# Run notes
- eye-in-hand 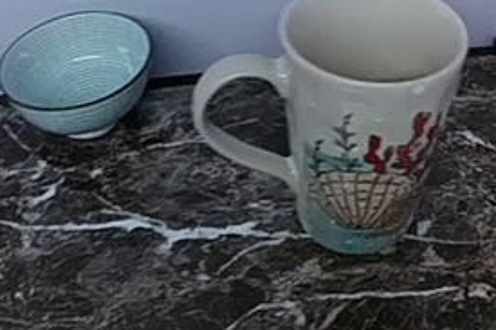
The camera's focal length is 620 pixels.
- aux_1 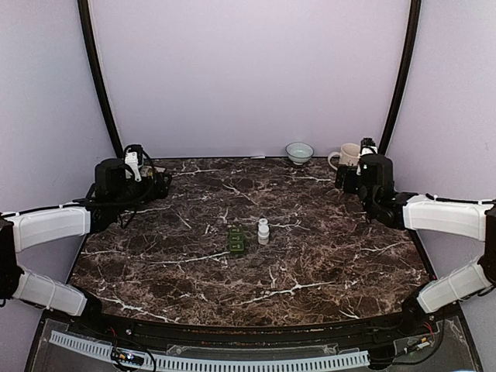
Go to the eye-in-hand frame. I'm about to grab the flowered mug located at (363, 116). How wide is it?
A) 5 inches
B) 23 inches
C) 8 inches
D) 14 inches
A
